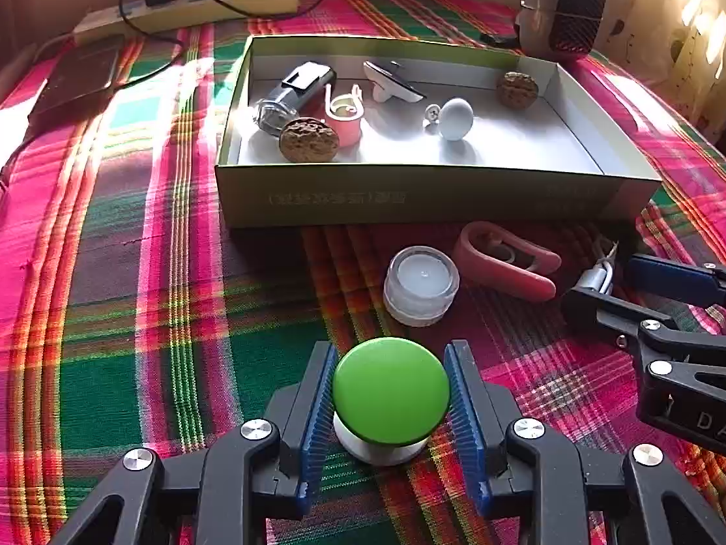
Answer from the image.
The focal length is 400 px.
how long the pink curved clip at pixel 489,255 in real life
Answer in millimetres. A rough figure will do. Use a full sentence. Along its longest axis, the pink curved clip at pixel 489,255 measures 46 mm.
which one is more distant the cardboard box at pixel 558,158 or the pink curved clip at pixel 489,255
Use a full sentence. From the camera's viewpoint, the farther of the cardboard box at pixel 558,158 and the pink curved clip at pixel 489,255 is the cardboard box.
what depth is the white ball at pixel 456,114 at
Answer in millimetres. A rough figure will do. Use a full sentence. The white ball at pixel 456,114 appears at a camera distance of 227 mm.
